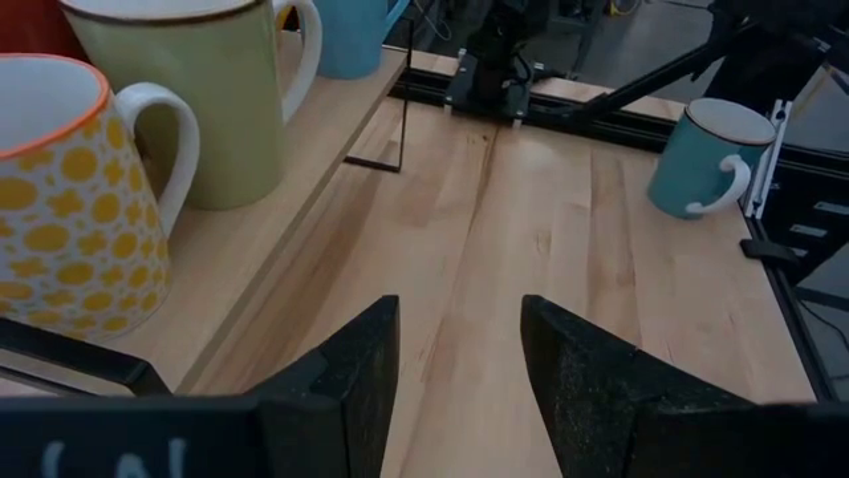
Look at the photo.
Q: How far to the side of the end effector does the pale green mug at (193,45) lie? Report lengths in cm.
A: left 11.6
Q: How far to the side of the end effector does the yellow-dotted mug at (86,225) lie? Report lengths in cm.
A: left 13.7
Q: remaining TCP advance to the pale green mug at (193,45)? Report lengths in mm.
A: 113
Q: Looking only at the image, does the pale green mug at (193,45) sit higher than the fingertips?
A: yes
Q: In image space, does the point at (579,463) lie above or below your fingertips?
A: below
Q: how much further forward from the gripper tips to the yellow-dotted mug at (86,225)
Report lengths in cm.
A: 5.3
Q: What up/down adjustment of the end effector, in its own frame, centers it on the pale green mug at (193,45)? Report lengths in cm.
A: up 7.3
